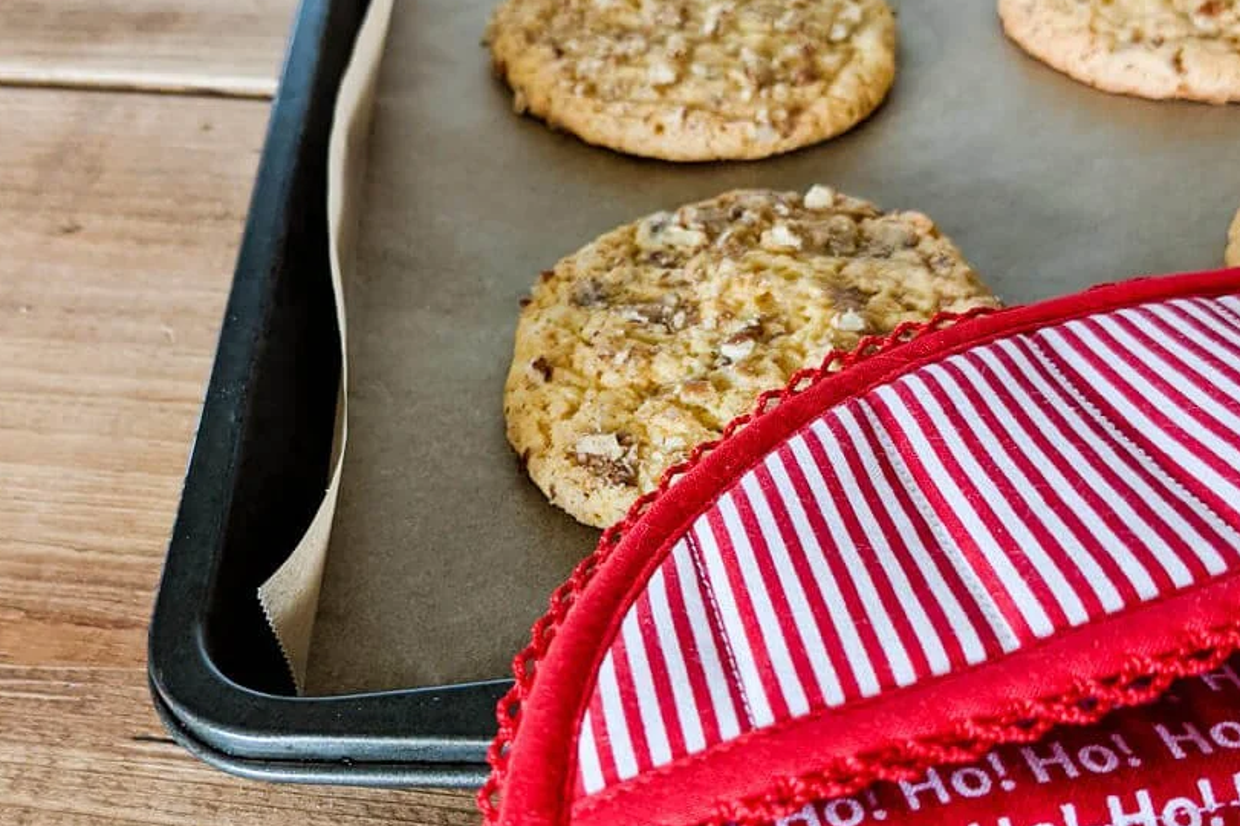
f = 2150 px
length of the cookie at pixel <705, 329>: 8.8 centimetres
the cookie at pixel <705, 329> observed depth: 40.6 centimetres
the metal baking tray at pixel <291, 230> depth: 42.0 centimetres
